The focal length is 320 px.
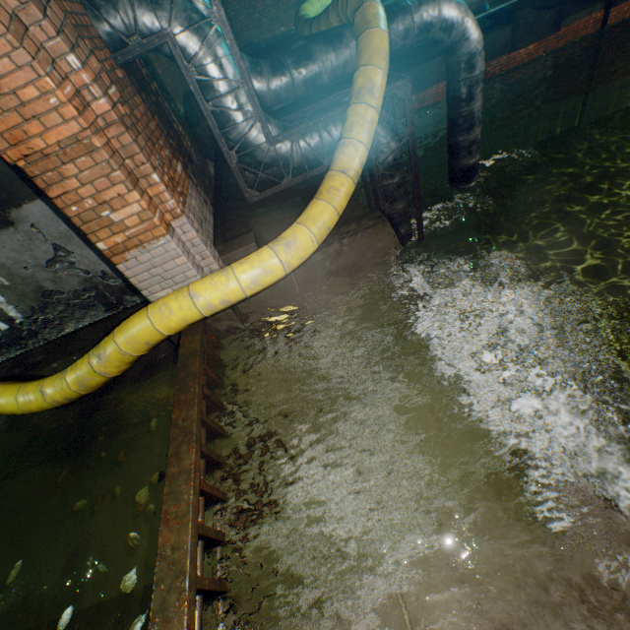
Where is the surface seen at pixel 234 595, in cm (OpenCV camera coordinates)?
(-58, 203, 229)

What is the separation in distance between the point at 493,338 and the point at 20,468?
32.2 feet

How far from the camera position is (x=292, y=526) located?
8.50ft

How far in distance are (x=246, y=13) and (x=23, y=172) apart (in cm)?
1046

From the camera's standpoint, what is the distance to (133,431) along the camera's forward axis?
12.5 feet

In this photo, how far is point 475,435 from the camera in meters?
2.85

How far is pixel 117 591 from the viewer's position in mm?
2678

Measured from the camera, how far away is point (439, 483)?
2.36 m

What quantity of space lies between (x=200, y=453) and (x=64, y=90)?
294cm

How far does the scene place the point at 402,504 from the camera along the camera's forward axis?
234 centimetres

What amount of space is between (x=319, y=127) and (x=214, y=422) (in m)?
4.02

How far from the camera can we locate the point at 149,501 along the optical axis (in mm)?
2854

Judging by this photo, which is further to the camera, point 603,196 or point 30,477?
point 603,196

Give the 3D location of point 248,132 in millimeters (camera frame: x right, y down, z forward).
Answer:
(-893, -2455, 4234)

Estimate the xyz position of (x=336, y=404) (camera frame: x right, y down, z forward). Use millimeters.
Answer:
(215, 907, 3207)

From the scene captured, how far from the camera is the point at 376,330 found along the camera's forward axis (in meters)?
3.69

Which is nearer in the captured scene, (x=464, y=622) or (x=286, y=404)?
(x=464, y=622)

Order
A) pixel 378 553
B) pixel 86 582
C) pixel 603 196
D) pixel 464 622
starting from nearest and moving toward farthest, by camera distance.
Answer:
1. pixel 464 622
2. pixel 378 553
3. pixel 86 582
4. pixel 603 196

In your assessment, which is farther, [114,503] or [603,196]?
[603,196]

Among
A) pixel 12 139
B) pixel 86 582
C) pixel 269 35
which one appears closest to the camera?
pixel 12 139

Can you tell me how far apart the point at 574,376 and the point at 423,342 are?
228 inches

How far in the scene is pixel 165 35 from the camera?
11.4 ft

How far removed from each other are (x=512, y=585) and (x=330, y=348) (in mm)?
2421
